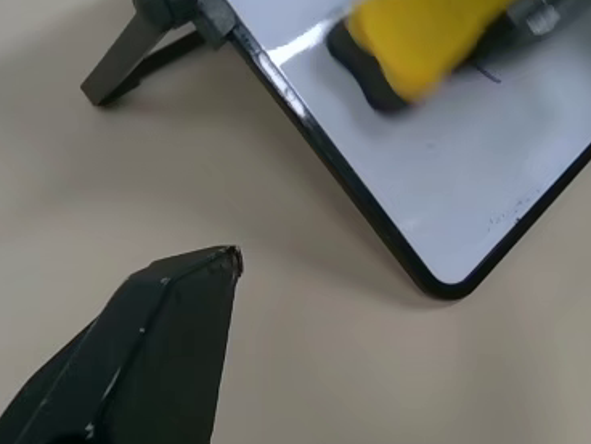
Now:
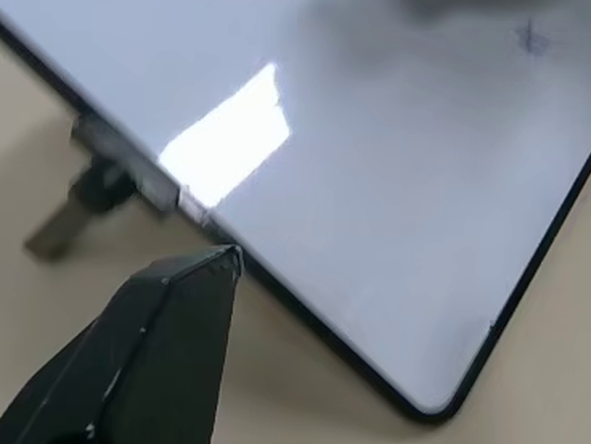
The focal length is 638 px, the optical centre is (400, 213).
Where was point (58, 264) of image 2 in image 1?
[113, 113]
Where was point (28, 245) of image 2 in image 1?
[83, 86]
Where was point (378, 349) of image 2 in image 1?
[404, 214]
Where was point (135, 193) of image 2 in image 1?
[197, 14]
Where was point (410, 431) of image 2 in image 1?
[424, 302]
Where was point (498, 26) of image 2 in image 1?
out of view
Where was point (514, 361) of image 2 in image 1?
[536, 257]
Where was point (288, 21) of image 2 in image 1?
out of view
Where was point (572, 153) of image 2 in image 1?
out of view
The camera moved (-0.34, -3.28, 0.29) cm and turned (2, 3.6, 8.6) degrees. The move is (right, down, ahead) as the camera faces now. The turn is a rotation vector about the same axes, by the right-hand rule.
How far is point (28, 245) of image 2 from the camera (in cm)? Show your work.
Match in image 1: (83, 86)
Lens distortion: small
Without the rotation = (83, 86) rotated by (-2, -3.6, -8.6) degrees = (19, 158)
Shift in y = 158 - 245 = -87 px
Pixels from centre = 158 - 213 = -55 px
Depth = (focal length · move down - pixels from centre · move ahead) / shift = (638 · (-3.28) - (-55) · 0.29) / (-87) = (-2092.64 - (-15.95)) / (-87) = -2076.69 / (-87) = 23.9 cm
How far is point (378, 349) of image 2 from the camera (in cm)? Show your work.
Match in image 1: (404, 214)
Lens distortion: small
Without the rotation = (404, 214) rotated by (-2, -3.6, -8.6) degrees = (366, 239)
Shift in y = 239 - 349 = -110 px
Pixels from centre = 239 - 213 = 26 px
Depth = (focal length · move down - pixels from centre · move ahead) / shift = (638 · (-3.28) - 26 · 0.29) / (-110) = (-2092.64 - 7.54) / (-110) = -2100.18 / (-110) = 19.1 cm
